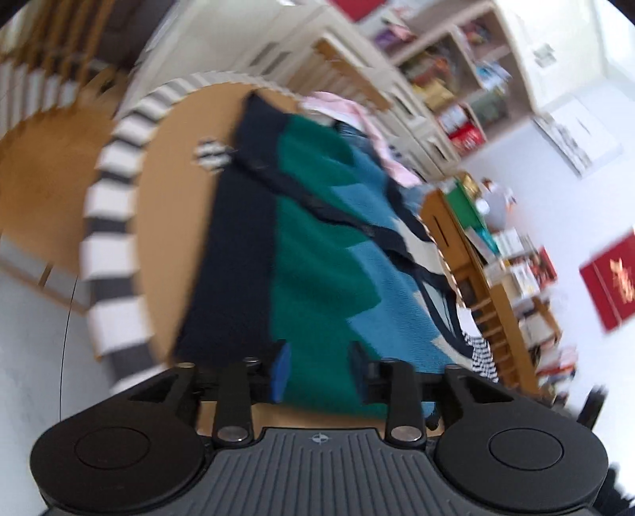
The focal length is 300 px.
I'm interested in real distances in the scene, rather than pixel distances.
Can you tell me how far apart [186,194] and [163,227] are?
4.5cm

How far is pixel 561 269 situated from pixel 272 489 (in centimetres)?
158.4

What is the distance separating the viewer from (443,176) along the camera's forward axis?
1.766 metres

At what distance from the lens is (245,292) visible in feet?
0.761

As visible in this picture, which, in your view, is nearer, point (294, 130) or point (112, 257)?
point (112, 257)

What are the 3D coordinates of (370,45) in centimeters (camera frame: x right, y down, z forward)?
(22.0, -101.0, 100.1)

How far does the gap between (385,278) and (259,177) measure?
0.203 m

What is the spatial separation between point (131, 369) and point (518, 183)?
1.863 meters

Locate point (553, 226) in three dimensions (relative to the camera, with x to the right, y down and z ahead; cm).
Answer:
(120.9, -25.2, 117.6)

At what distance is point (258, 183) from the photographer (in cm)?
30.9

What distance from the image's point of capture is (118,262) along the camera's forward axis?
0.164m

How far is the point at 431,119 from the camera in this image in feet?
4.526

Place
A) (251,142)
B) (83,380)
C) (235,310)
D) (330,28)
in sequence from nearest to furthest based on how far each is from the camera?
(235,310), (251,142), (83,380), (330,28)

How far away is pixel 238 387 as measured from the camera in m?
0.081

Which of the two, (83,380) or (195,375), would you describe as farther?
(83,380)

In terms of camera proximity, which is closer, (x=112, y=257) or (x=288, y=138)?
(x=112, y=257)

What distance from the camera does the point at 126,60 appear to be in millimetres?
1053

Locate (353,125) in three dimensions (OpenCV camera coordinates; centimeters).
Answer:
(7.3, -33.3, 59.7)

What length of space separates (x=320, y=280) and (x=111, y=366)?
0.205 m

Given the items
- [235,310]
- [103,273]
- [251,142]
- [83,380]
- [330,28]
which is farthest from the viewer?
[330,28]

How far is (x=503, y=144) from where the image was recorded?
4.921 ft

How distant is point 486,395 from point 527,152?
1932 mm

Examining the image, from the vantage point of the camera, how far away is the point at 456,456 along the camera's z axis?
49 mm
